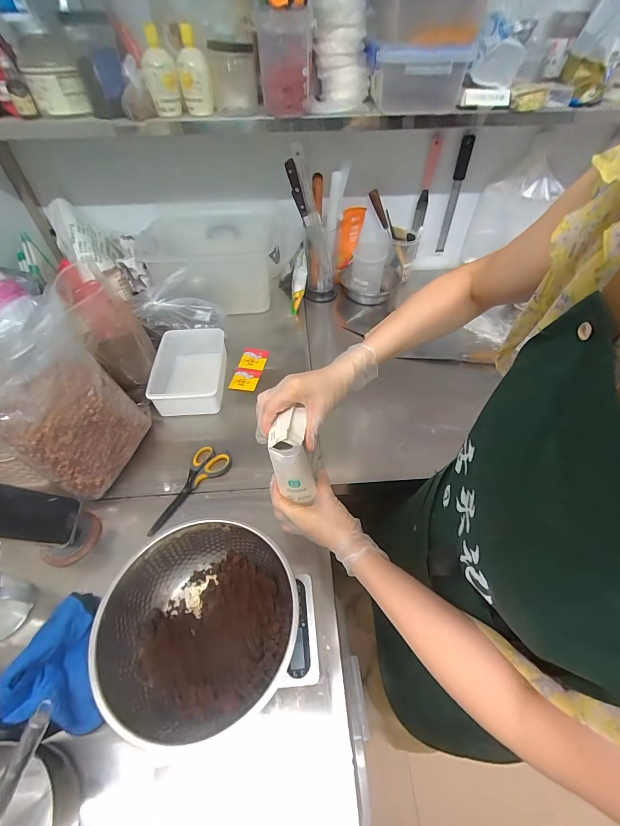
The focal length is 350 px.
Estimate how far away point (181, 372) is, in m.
0.765
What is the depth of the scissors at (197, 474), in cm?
65.2
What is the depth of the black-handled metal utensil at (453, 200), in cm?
101.8
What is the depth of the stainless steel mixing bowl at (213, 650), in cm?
45.0
